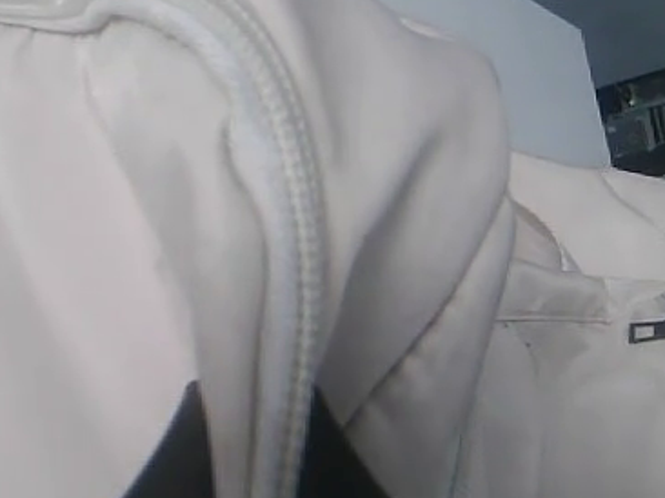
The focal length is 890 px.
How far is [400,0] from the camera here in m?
0.570

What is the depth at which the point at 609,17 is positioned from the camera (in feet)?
6.547

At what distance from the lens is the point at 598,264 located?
0.437 m

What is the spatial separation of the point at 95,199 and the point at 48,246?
0.056 feet

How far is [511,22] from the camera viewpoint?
72.1 centimetres

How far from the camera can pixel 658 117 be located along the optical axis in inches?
106.51

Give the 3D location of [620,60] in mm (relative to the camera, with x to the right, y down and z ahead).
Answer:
(730, -483, 2374)

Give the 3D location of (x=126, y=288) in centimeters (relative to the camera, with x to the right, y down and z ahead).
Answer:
(-5.1, 1.0, 21.7)

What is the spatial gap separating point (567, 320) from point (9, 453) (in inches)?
10.43

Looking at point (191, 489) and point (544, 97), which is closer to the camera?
point (191, 489)

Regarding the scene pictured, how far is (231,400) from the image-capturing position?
0.107m

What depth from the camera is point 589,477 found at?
1.237ft

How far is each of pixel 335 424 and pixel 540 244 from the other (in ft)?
1.072

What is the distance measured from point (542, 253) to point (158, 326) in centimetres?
23.7

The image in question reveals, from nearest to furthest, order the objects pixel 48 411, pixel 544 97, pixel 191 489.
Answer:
pixel 191 489
pixel 48 411
pixel 544 97

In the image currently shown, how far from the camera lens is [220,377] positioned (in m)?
0.115

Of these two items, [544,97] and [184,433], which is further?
[544,97]

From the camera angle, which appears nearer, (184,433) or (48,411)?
(184,433)

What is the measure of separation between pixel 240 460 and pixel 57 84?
15.0cm

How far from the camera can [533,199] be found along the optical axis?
0.456 metres

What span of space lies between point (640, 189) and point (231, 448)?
0.403m

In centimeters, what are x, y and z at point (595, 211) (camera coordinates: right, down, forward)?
(12.7, -1.9, 45.3)

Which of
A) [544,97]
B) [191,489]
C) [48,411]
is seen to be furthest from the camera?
[544,97]
